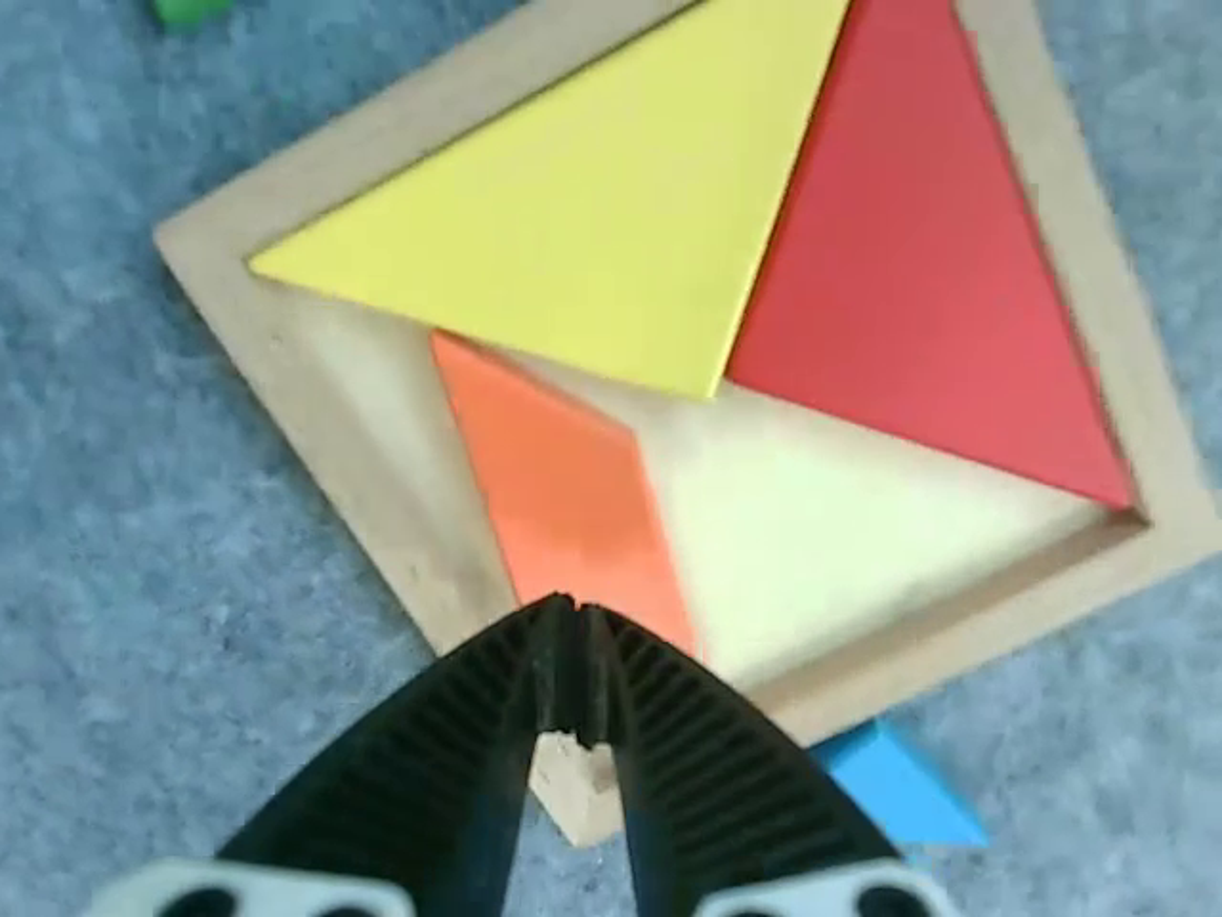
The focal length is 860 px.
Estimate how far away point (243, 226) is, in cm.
11.6
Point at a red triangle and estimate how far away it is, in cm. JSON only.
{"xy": [917, 270], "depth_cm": 12.3}
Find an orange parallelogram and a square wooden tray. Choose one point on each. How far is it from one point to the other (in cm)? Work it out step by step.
Orange parallelogram: at (564, 499), depth: about 13.1 cm
Square wooden tray: at (342, 480), depth: about 12.7 cm
Gap across the image: about 3.2 cm
Depth gap = 13.1 - 12.7 = 0.4 cm
Total distance = sqrt(gap across the image^2 + depth gap^2) = sqrt(3.2^2 + 0.4^2) = 3.2 cm
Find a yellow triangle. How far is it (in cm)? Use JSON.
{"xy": [590, 211], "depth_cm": 11.6}
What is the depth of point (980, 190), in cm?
12.0
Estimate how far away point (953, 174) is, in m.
0.119
